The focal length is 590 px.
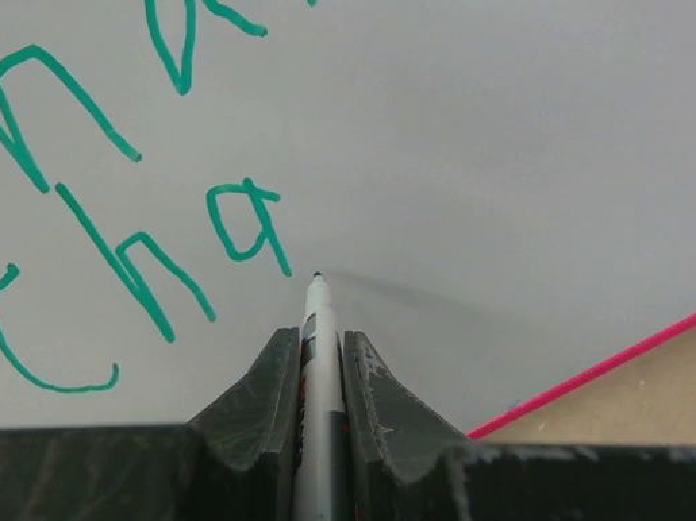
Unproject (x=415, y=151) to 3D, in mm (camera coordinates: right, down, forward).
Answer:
(22, -35, 189)

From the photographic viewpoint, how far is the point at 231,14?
160mm

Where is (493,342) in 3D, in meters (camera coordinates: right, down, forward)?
(0.057, 0.032, 0.230)

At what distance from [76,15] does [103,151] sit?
38mm

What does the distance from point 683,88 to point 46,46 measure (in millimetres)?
199

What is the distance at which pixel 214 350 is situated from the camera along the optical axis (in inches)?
8.14

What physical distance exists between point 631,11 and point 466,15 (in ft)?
0.179

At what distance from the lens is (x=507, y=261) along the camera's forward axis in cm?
21.5

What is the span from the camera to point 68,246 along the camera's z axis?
179 millimetres

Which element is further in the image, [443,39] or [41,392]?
[41,392]

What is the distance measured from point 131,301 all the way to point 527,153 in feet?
0.461

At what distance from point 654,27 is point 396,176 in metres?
0.095

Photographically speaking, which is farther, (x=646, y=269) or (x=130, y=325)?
(x=646, y=269)

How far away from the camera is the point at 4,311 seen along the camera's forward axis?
18.4 cm

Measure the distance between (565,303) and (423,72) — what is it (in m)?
0.109

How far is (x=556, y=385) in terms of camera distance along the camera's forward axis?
248 millimetres

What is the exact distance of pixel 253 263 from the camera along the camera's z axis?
19.5 centimetres

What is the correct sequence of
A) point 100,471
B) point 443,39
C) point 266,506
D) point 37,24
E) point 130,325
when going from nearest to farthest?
1. point 100,471
2. point 266,506
3. point 37,24
4. point 443,39
5. point 130,325

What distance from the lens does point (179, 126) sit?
0.170m

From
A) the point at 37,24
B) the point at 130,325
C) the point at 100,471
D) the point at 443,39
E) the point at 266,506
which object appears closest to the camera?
the point at 100,471

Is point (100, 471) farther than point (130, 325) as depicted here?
No

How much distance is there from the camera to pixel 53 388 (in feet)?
0.658

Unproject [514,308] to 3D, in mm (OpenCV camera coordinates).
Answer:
(63, 18, 225)
